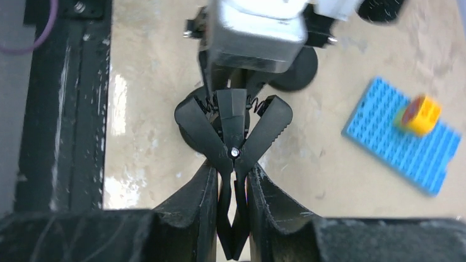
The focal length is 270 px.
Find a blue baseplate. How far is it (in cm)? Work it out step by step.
Pixel: (417, 155)
Opposite edges: (358, 103), (446, 165)
Size in the image = sqrt((446 - 358)**2 + (165 - 103)**2) = 108 px
Physical size ~ 18.8 cm
Depth = focal length * physical size / size in the image = 270 * 18.8 / 108 = 47.0 cm
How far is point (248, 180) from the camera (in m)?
0.11
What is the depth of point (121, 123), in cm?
42.2
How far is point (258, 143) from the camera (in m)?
0.12
